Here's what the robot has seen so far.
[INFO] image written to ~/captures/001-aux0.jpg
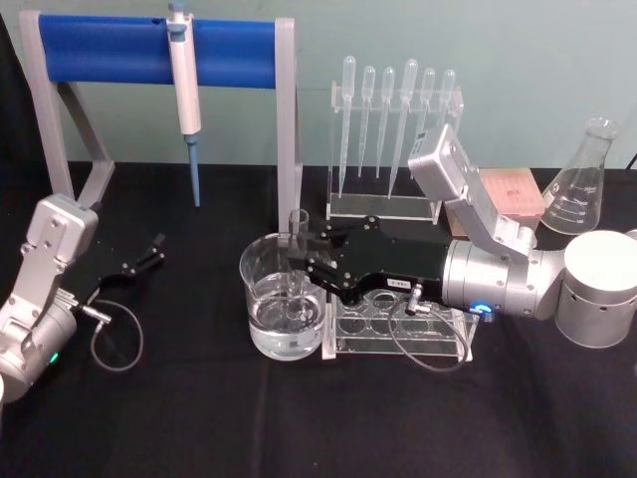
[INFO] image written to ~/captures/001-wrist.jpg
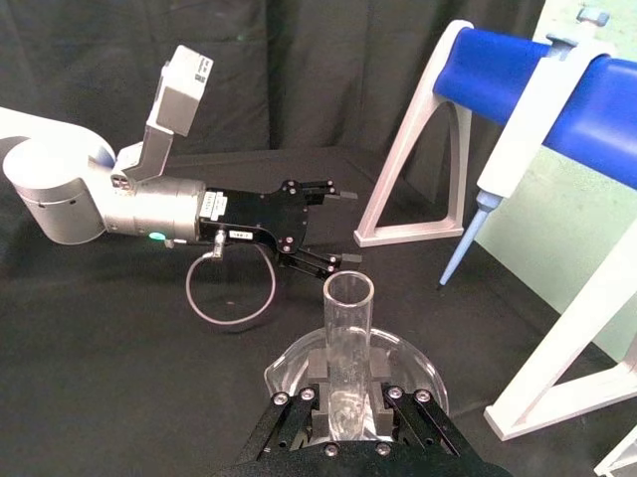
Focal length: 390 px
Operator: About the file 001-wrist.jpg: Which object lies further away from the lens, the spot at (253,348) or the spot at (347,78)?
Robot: The spot at (347,78)
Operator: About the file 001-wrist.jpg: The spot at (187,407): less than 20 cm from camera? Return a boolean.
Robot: False
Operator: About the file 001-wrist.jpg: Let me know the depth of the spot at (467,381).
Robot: Approx. 37 cm
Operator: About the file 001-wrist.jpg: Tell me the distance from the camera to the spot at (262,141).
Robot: Approx. 76 cm
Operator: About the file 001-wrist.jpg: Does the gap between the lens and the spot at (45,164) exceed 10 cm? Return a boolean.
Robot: True
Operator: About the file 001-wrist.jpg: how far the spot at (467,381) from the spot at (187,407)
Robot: Approx. 25 cm
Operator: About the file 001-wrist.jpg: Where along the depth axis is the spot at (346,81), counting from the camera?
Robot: Approx. 74 cm
